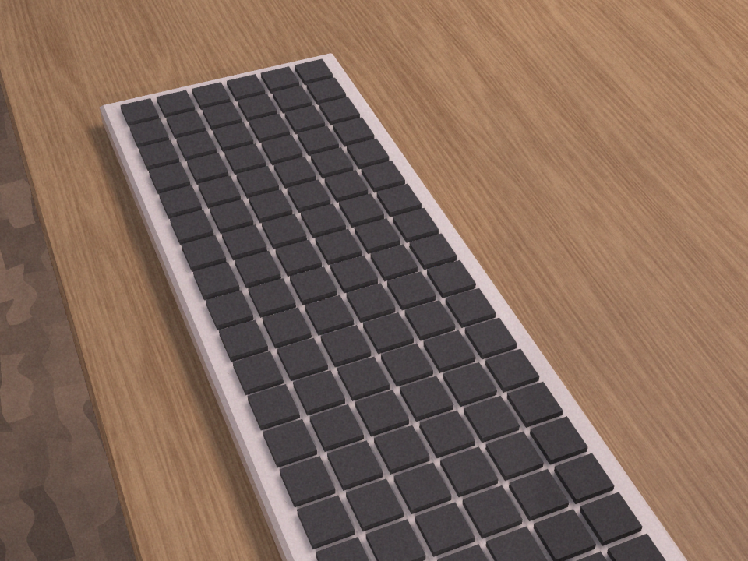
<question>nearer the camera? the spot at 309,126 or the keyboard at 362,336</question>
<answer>keyboard at 362,336</answer>
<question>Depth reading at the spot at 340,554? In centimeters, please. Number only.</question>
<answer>39.4</answer>
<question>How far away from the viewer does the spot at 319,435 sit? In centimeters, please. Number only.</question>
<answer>43.1</answer>
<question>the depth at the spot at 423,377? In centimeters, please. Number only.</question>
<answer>45.5</answer>
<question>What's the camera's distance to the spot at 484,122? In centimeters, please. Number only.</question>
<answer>60.0</answer>
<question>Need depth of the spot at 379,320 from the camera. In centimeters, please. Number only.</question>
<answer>47.4</answer>
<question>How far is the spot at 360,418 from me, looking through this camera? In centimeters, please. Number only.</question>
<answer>44.1</answer>
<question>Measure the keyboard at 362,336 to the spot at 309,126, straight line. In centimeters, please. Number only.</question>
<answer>14.6</answer>
